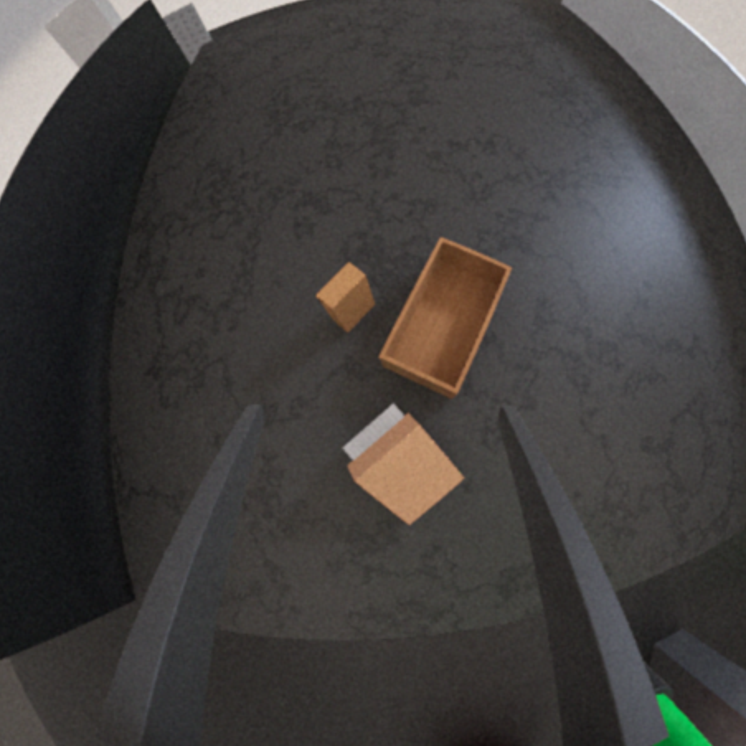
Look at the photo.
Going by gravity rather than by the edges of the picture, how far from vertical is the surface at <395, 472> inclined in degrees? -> 51
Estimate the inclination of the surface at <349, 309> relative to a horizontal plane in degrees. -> 90
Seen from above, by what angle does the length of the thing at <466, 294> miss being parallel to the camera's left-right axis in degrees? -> 63
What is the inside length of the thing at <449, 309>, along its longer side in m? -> 0.14
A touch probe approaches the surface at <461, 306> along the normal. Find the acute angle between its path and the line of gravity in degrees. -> 0
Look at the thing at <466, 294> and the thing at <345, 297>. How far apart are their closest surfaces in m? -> 0.04
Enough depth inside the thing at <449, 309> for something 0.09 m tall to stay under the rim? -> nope
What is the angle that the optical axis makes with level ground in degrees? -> 77
